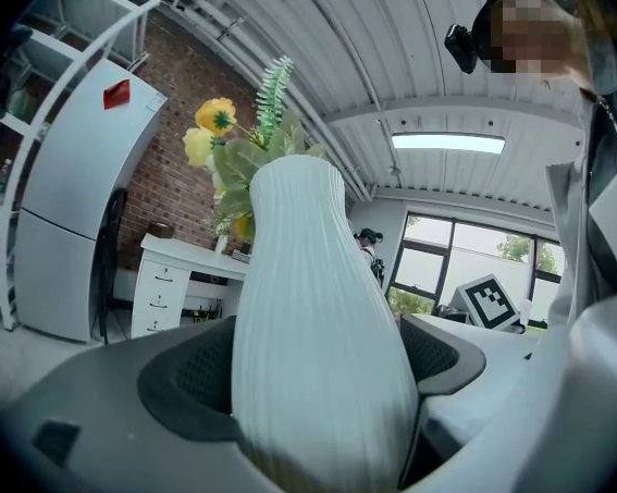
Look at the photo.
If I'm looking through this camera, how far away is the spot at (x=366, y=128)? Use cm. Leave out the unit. 197.0
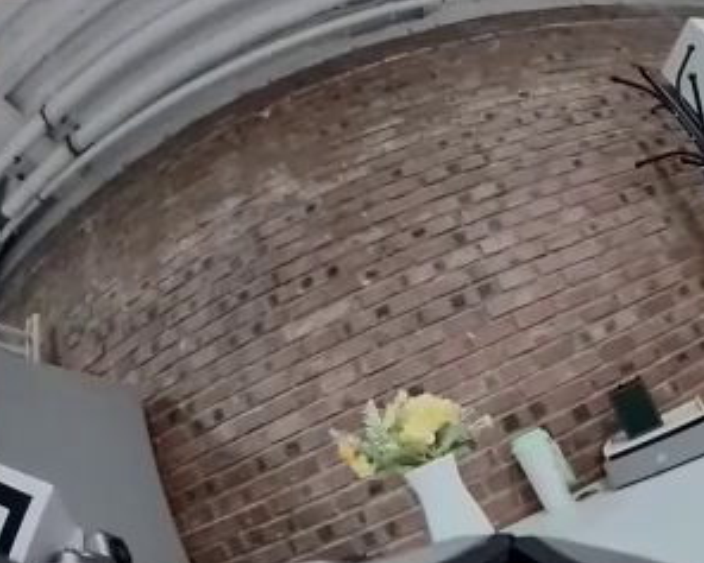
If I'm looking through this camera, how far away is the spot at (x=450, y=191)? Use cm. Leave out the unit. 112.3
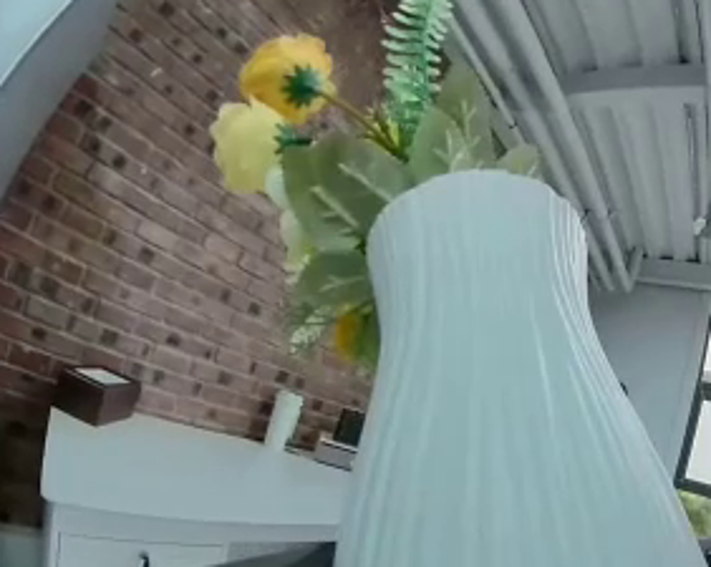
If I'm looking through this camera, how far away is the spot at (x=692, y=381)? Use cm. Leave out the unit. 212.2
